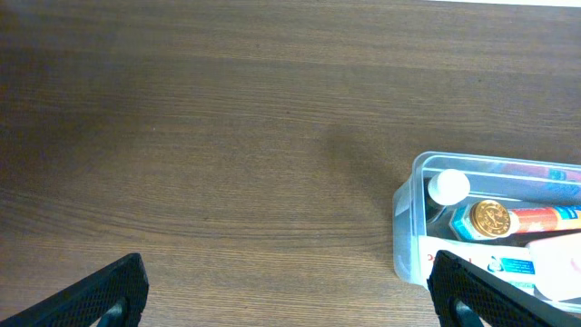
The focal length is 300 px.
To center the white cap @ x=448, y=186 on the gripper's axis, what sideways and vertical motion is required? right by 0.143m, down by 0.062m
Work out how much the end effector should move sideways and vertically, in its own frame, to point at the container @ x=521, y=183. right by 0.258m, down by 0.091m
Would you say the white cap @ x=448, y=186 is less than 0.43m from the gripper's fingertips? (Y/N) Y
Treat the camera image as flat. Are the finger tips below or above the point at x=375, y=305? above
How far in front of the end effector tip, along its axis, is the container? 0.215m
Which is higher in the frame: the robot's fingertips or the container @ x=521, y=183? the container @ x=521, y=183
